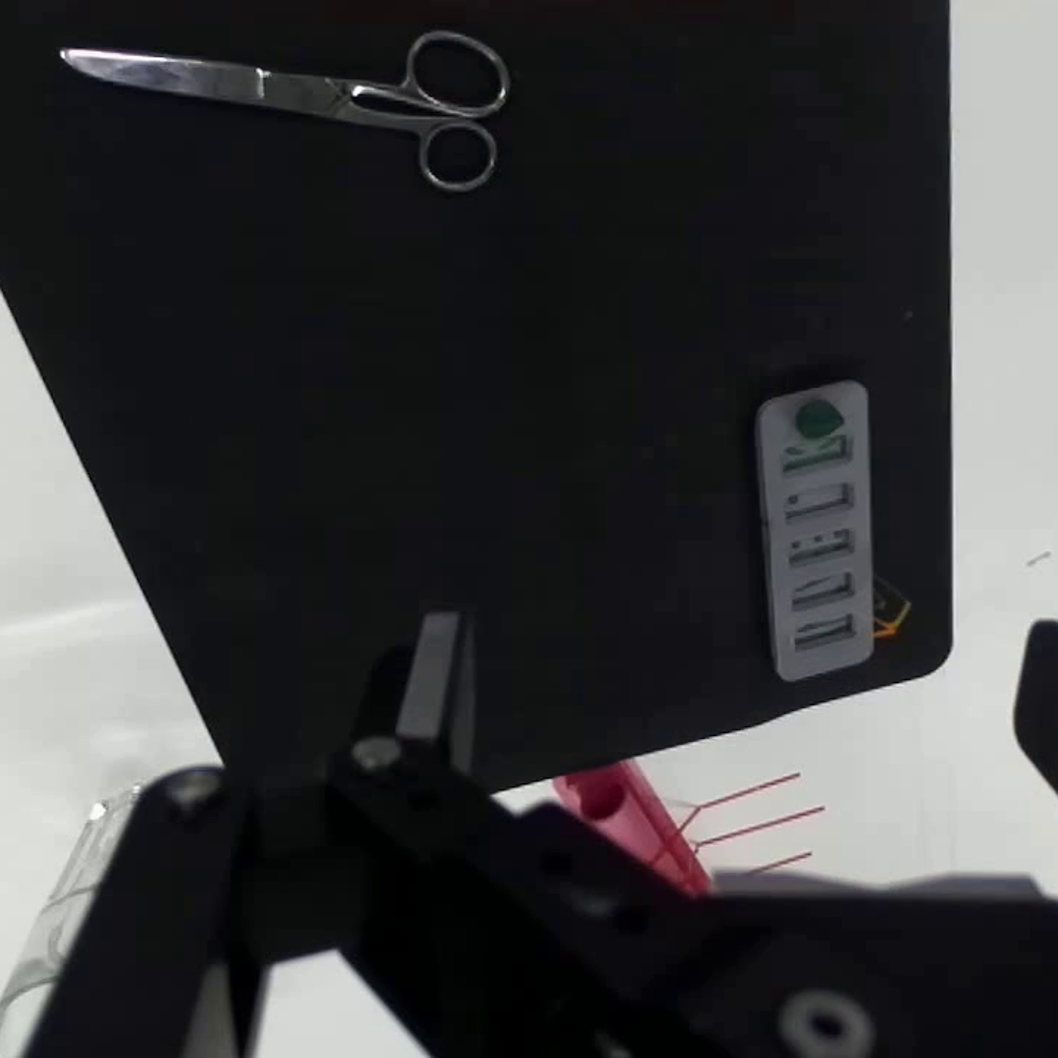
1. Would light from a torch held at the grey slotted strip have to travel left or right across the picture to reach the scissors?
left
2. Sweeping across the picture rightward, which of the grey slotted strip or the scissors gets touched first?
the scissors
